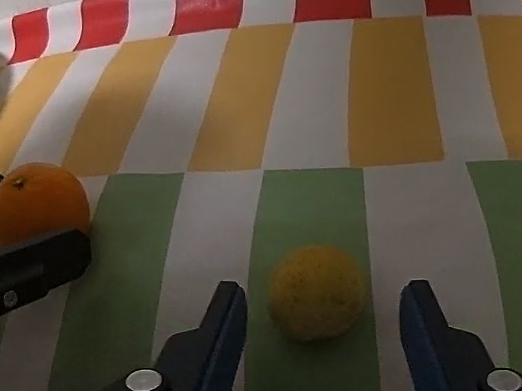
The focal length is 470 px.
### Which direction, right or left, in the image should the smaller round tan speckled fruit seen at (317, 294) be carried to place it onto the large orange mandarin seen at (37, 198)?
left

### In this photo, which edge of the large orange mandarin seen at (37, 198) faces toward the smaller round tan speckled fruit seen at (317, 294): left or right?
right

